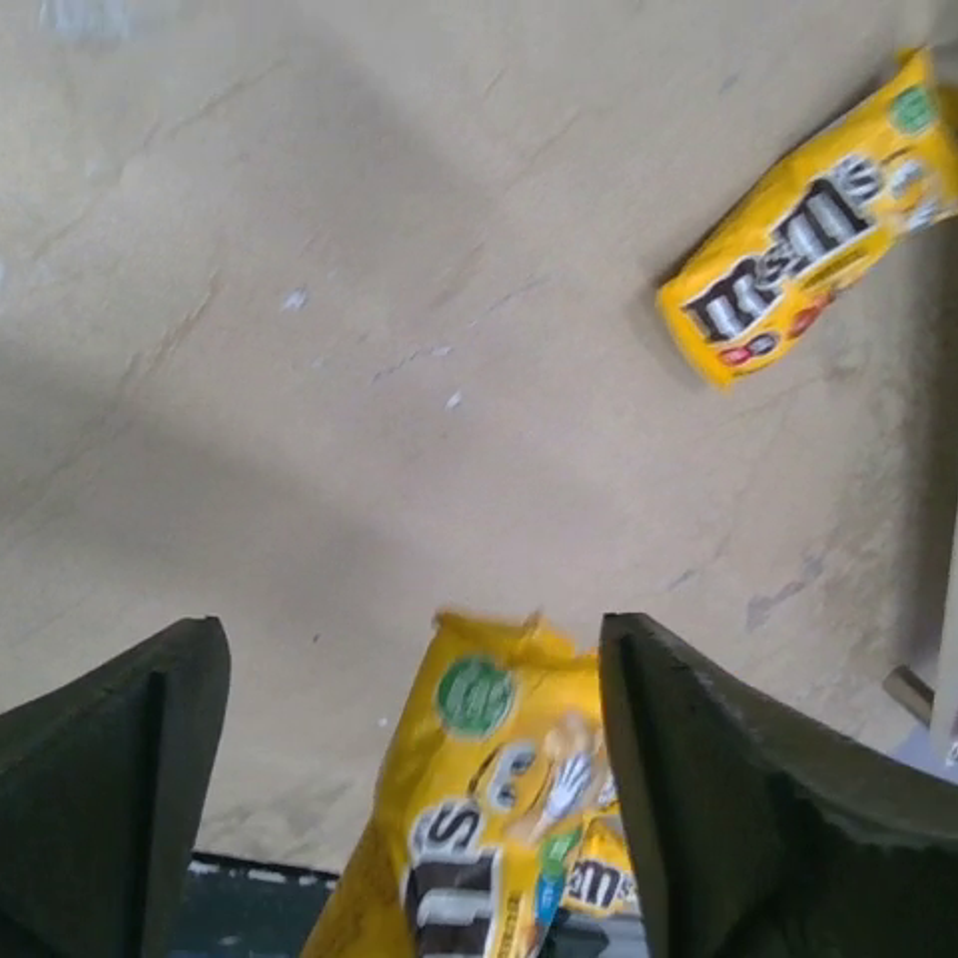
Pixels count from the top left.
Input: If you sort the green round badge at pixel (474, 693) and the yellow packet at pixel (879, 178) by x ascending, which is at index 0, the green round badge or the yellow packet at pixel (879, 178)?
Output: The green round badge.
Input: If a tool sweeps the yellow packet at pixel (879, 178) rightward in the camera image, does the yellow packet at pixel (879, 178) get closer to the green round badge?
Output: No.
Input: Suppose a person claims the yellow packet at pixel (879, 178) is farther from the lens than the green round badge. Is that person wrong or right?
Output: Right.
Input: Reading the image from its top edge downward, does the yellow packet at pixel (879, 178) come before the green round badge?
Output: Yes.
